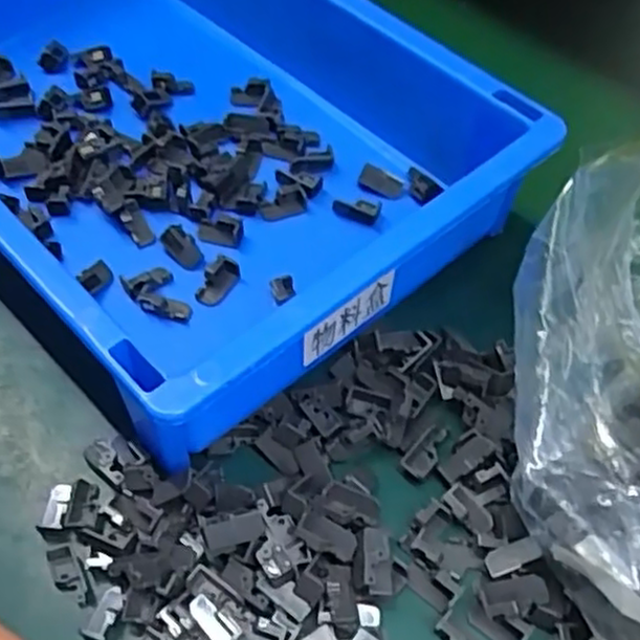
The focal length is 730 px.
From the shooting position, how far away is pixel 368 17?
360mm

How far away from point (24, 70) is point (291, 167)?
168mm

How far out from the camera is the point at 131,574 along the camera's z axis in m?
0.25

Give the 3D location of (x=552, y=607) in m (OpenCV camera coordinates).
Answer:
(0.082, 0.102, 0.249)

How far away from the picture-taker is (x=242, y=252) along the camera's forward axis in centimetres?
34.3

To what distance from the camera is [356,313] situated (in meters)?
0.31

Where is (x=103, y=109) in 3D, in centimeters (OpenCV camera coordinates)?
(-11.5, -10.7, 39.8)

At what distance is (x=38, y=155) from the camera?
0.37 meters

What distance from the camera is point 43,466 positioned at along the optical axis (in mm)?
288

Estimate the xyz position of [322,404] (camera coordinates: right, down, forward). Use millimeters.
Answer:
(0, 38, 307)

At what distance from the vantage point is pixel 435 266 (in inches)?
13.15

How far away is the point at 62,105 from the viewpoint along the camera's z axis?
0.39m

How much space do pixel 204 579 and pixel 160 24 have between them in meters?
0.35

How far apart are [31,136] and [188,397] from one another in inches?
8.63

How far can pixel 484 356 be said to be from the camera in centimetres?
31.7
